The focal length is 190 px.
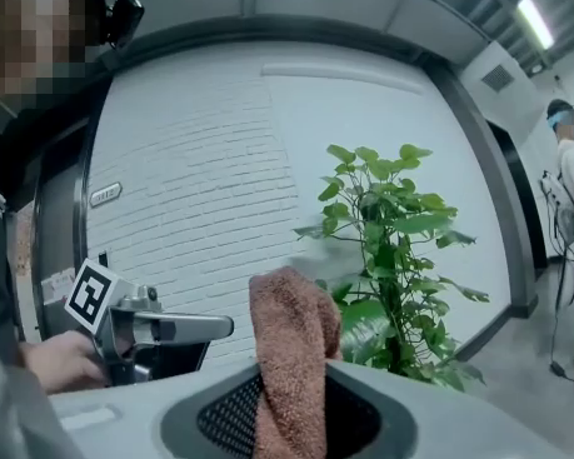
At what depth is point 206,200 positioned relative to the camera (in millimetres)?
1020

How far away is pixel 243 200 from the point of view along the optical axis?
1.050 metres

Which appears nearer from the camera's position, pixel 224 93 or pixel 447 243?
pixel 447 243

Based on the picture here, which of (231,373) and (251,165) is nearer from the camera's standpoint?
(231,373)

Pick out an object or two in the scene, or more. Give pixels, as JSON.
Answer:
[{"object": "reddish-brown cloth", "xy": [285, 404]}]

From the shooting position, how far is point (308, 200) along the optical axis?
43.47 inches

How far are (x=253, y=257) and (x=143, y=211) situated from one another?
2.293 feet

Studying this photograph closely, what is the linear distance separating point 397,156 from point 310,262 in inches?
42.44

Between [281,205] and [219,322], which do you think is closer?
[219,322]

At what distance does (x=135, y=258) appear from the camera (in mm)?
882

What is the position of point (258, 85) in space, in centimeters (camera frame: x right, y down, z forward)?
(-22.3, -111.3, 130.7)

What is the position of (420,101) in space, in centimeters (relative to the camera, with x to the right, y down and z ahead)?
(141.9, -145.0, 164.1)

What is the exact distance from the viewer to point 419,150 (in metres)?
0.578

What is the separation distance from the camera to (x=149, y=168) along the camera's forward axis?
40.40 inches

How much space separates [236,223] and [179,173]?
478mm

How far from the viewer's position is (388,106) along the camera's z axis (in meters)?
1.480

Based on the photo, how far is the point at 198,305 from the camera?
2.844 feet

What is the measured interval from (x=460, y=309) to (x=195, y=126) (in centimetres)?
234.5
